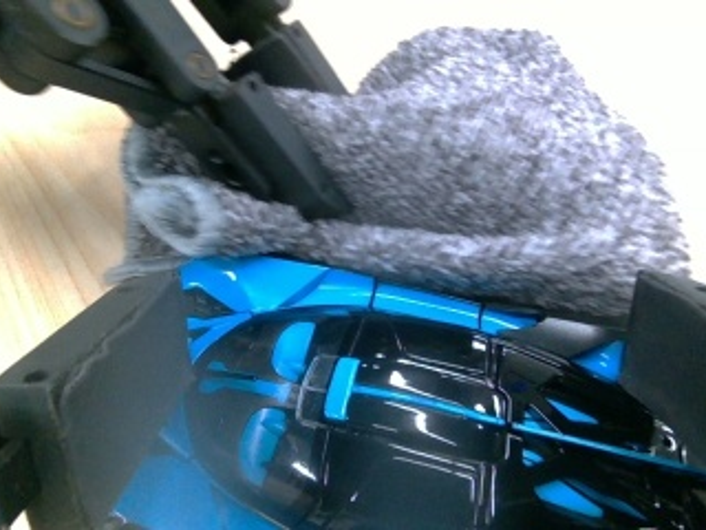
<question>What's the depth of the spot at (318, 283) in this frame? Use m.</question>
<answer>around 0.11 m</answer>
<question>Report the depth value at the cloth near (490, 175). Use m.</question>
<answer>around 0.11 m</answer>
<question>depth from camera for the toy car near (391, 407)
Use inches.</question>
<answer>around 3 in</answer>
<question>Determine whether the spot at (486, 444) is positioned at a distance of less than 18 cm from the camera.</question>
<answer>yes</answer>
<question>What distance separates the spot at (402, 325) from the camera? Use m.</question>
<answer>around 0.10 m</answer>
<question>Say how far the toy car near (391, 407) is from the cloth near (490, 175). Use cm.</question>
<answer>around 6 cm</answer>
